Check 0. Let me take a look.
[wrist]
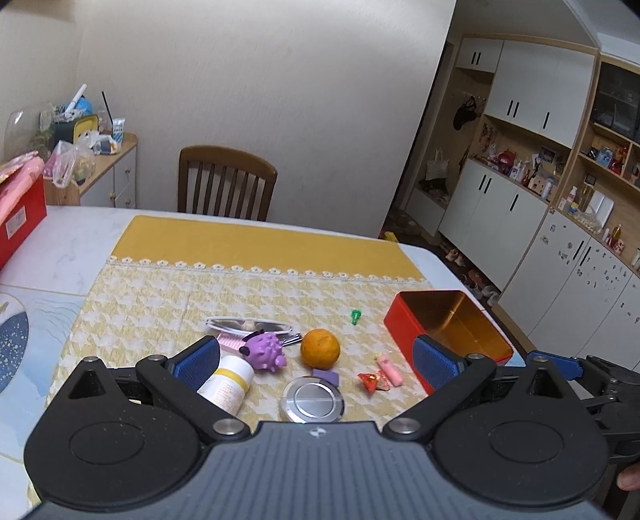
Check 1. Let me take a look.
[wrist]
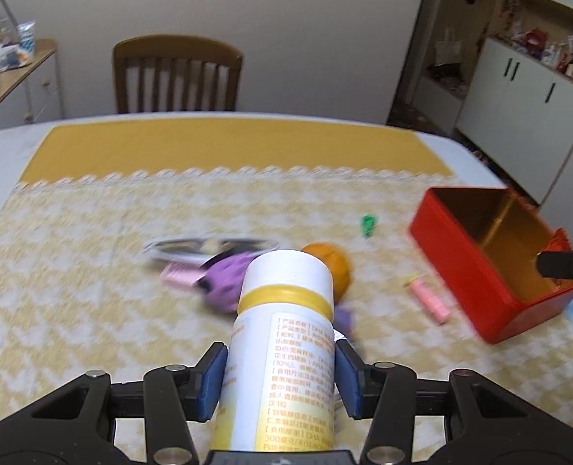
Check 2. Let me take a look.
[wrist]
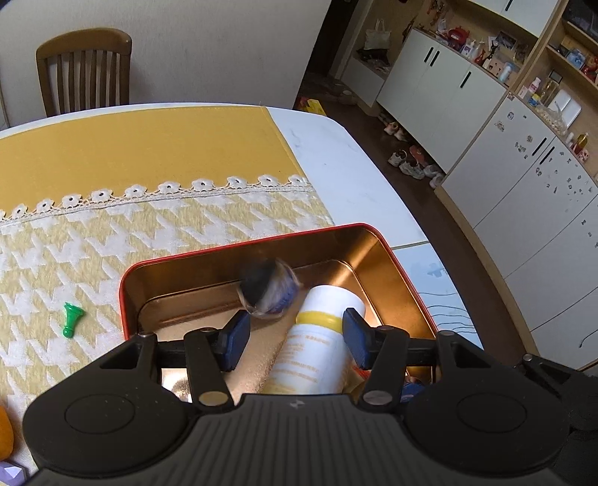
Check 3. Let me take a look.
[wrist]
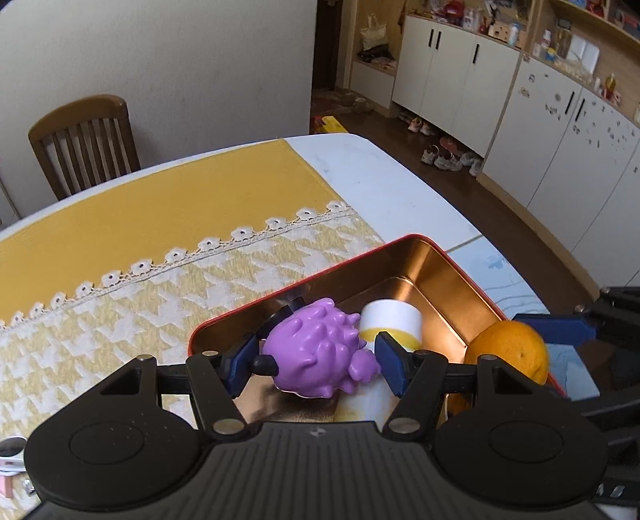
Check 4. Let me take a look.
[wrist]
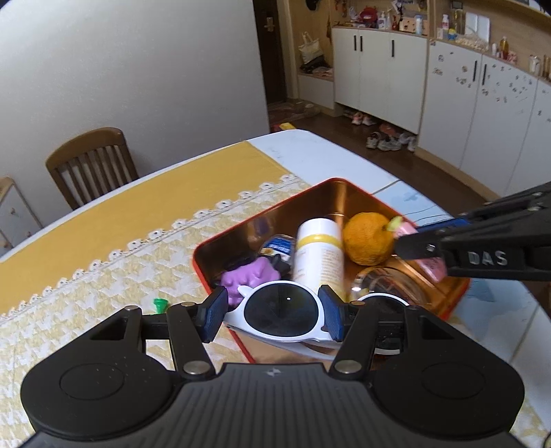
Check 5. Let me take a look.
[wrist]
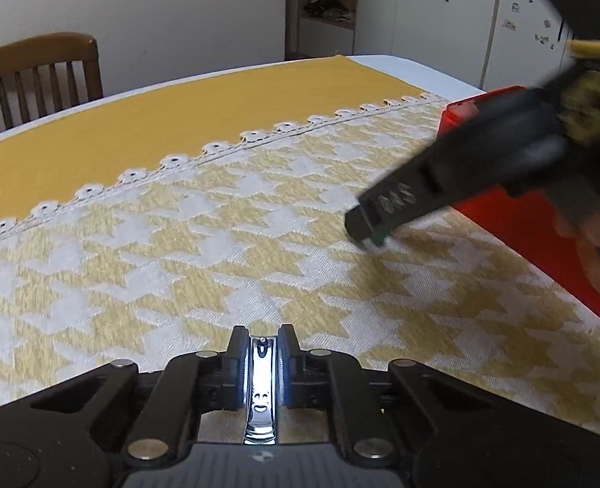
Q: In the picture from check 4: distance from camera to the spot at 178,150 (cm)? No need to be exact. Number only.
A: 112
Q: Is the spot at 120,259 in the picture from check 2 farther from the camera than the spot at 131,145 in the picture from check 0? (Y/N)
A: N
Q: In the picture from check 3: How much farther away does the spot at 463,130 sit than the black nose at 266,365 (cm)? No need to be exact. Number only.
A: 161
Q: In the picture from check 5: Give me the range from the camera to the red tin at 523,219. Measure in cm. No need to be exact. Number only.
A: 22
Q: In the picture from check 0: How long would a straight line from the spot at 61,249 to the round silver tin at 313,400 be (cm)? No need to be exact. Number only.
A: 55
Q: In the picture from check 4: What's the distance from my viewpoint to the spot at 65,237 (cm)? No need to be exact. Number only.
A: 36
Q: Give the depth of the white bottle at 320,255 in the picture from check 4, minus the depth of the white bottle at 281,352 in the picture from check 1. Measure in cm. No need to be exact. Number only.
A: 9
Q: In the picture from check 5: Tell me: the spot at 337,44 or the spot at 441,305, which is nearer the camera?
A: spot at 441,305
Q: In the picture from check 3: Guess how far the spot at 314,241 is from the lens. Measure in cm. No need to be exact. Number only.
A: 29
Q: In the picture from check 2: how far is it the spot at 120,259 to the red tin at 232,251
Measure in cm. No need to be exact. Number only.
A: 11
